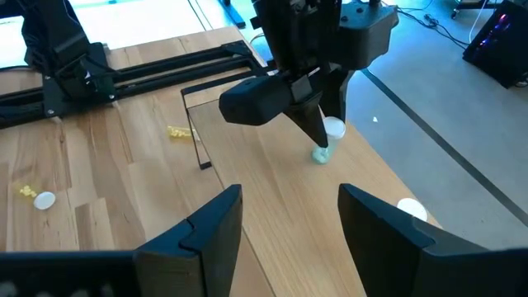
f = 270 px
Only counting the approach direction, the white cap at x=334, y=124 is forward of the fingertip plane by 7.3in.
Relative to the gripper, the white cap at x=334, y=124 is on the right.
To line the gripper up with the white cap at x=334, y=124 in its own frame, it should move 2.4in right and 0.8in down.
